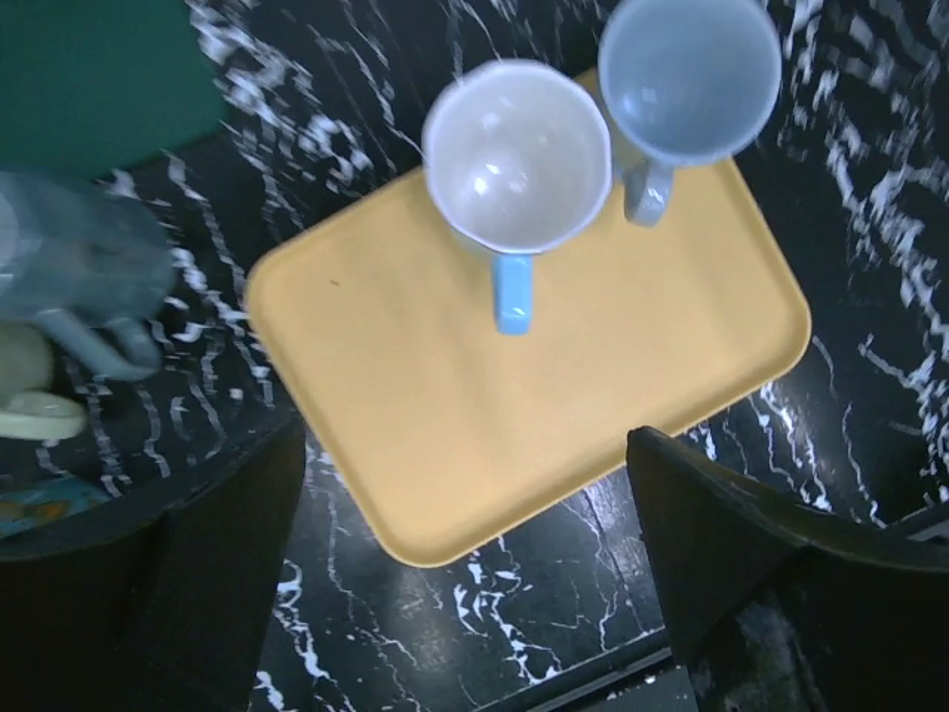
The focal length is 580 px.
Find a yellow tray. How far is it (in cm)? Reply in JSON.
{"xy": [455, 429], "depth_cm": 36.8}
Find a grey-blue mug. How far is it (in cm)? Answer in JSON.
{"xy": [86, 266], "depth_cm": 28.1}
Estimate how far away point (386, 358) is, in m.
0.364
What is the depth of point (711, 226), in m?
0.365
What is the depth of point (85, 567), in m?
0.063
